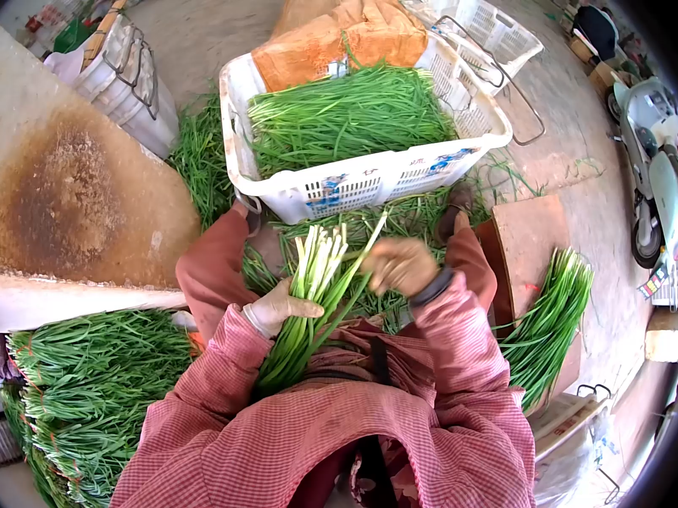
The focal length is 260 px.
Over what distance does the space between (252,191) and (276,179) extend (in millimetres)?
53

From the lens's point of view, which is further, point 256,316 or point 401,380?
point 401,380

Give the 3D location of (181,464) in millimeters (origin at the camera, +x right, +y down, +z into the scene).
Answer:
(-117, 166, 123)

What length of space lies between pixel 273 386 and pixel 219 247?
0.306 meters

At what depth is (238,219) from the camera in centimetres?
66.7

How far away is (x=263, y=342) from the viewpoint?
31.6cm

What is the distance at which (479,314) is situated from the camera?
0.285 meters

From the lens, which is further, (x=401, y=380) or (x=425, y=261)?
(x=401, y=380)

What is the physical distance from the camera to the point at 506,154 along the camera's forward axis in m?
0.870

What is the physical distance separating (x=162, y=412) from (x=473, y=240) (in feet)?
2.313

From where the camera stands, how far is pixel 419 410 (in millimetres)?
224

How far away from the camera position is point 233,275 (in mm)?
463

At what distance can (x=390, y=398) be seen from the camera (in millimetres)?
232

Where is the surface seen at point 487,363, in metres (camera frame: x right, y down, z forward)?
(0.189, 0.134, 0.265)

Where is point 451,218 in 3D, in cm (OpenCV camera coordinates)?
(36.4, -11.5, 77.9)

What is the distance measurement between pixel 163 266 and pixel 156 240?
2.35 inches

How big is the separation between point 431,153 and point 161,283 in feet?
2.078

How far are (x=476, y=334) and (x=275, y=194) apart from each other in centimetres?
45.7

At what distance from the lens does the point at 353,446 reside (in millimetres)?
178

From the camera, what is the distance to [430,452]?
0.169m
